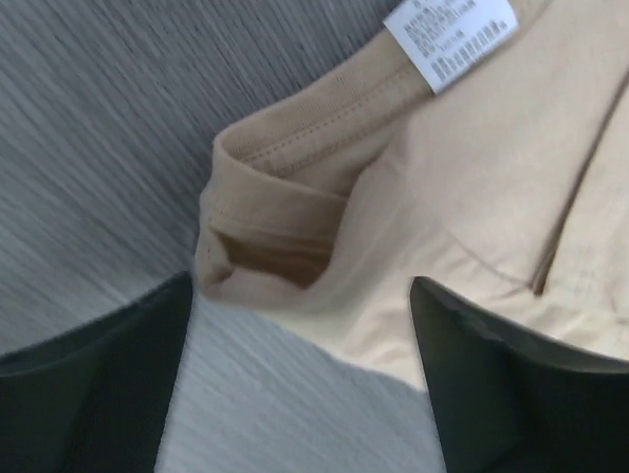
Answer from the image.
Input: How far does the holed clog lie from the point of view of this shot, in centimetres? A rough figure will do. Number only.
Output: no holed clog in this image
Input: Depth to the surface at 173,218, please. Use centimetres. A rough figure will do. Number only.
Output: 14
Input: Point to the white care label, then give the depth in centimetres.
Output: 450,26, 12 cm
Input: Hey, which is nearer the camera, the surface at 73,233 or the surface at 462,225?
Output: surface at 73,233
